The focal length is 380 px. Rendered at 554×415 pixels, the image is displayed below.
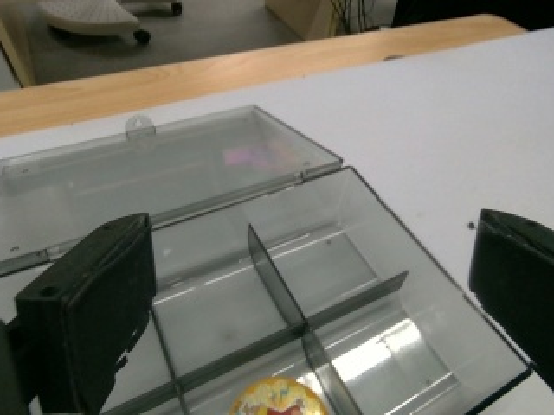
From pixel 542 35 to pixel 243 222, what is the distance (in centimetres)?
49.7

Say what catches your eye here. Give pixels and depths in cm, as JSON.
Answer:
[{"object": "box", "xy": [322, 260], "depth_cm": 21.6}]

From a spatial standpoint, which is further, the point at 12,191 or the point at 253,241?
the point at 12,191

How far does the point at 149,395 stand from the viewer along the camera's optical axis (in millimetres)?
152

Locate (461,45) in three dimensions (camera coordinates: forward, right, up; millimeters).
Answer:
(462, 227, 199)

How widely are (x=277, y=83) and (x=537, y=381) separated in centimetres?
28.0

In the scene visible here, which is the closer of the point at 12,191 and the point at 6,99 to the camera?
the point at 12,191

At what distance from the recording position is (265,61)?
0.397 metres

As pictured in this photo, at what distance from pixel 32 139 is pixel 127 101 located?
0.304 ft

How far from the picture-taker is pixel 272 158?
255 millimetres

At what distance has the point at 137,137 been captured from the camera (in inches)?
10.56

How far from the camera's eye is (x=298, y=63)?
15.82 inches

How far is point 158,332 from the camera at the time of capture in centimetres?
17.1

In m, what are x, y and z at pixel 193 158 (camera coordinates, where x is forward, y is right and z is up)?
(0.259, -0.058, 0.034)

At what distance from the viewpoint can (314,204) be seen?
216 millimetres

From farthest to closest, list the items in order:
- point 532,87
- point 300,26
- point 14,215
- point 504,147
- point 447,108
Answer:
point 300,26 → point 532,87 → point 447,108 → point 504,147 → point 14,215

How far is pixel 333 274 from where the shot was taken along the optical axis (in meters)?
0.211

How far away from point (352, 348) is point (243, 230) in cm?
8.1
